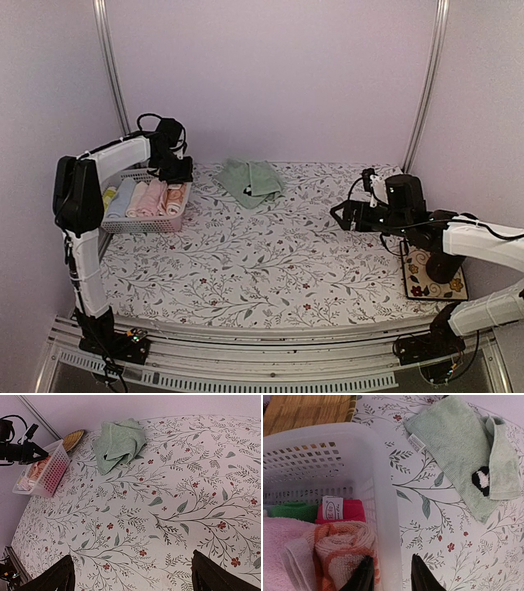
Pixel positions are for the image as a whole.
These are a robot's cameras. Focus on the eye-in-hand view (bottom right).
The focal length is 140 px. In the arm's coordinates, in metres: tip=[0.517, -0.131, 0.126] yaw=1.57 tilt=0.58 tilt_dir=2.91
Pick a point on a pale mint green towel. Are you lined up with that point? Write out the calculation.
Pale mint green towel: pixel (455, 448)
Where the gripper would land: (390, 555)
Gap right in the image ~ 0.139 m
Gap up in the image ~ 0.149 m
Image right, in the arm's axes = (cos(yaw), sin(yaw)) = (cos(1.57), sin(1.57)) = (0.001, 1.000)
Image up, in the arm's axes = (-sin(yaw), cos(yaw)) = (-1.000, 0.001)
Move = gap right * image right + gap up * image up = 0.139 * (0.001, 1.000) + 0.149 * (-1.000, 0.001) = (-0.149, 0.139) m
Goal = tip + move = (0.517, -0.131) + (-0.149, 0.139) = (0.368, 0.008) m
Length of the move = sqrt((-0.149)**2 + 0.139**2) = 0.204 m
Lined up (within 0.02 m)? 0.204 >= 0.02, so no
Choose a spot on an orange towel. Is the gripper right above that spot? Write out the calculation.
Orange towel: pixel (336, 558)
Where the gripper would land: (390, 555)
Gap right in the image ~ -0.039 m
Gap up in the image ~ 0.005 m, after correcting for the viewing angle (in raw pixels, the point is below the landing spot)
Image right, in the arm's axes = (cos(yaw), sin(yaw)) = (cos(1.57), sin(1.57)) = (0.001, 1.000)
Image up, in the arm's axes = (-sin(yaw), cos(yaw)) = (-1.000, 0.001)
Move = gap right * image right + gap up * image up = -0.039 * (0.001, 1.000) + 0.005 * (-1.000, 0.001) = (-0.005, -0.039) m
Goal = tip + move = (0.517, -0.131) + (-0.005, -0.039) = (0.512, -0.170) m
Length of the move = sqrt((-0.005)**2 + (-0.039)**2) = 0.039 m
Lined up (within 0.02 m)? 0.039 >= 0.02, so no
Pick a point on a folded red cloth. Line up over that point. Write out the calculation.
Folded red cloth: pixel (350, 511)
Where the gripper would land: (390, 555)
Gap right in the image ~ -0.038 m
Gap up in the image ~ 0.036 m
Image right, in the arm's axes = (cos(yaw), sin(yaw)) = (cos(1.57), sin(1.57)) = (0.001, 1.000)
Image up, in the arm's axes = (-sin(yaw), cos(yaw)) = (-1.000, 0.001)
Move = gap right * image right + gap up * image up = -0.038 * (0.001, 1.000) + 0.036 * (-1.000, 0.001) = (-0.036, -0.038) m
Goal = tip + move = (0.517, -0.131) + (-0.036, -0.038) = (0.481, -0.169) m
Length of the move = sqrt((-0.036)**2 + (-0.038)**2) = 0.052 m
Lined up already (within 0.02 m)? 0.052 >= 0.02, so no
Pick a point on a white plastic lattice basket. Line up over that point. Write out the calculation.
White plastic lattice basket: pixel (383, 489)
Where the gripper would land: (390, 555)
Gap right in the image ~ -0.005 m
Gap up in the image ~ 0.055 m
Image right, in the arm's axes = (cos(yaw), sin(yaw)) = (cos(1.57), sin(1.57)) = (0.001, 1.000)
Image up, in the arm's axes = (-sin(yaw), cos(yaw)) = (-1.000, 0.001)
Move = gap right * image right + gap up * image up = -0.005 * (0.001, 1.000) + 0.055 * (-1.000, 0.001) = (-0.055, -0.005) m
Goal = tip + move = (0.517, -0.131) + (-0.055, -0.005) = (0.462, -0.136) m
Length of the move = sqrt((-0.055)**2 + (-0.005)**2) = 0.055 m
Lined up already (within 0.02 m)? 0.055 >= 0.02, so no
